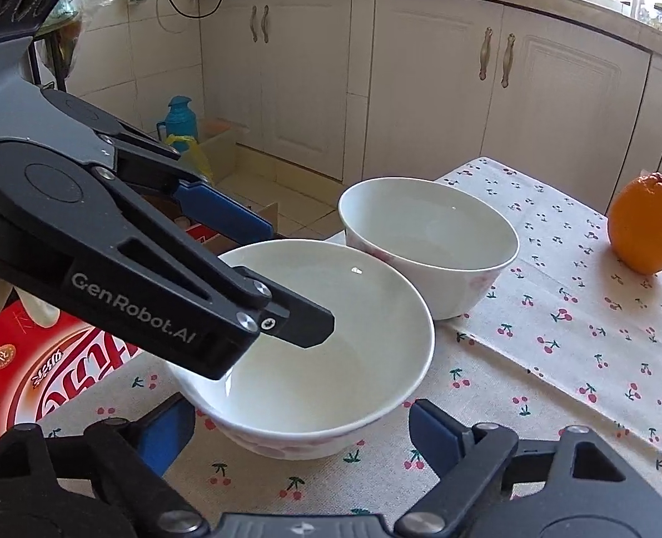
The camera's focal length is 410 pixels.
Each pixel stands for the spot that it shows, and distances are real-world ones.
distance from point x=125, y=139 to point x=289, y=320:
116 mm
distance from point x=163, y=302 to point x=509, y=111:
1064 mm
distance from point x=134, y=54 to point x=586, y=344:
1688 mm
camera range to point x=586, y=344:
240 mm
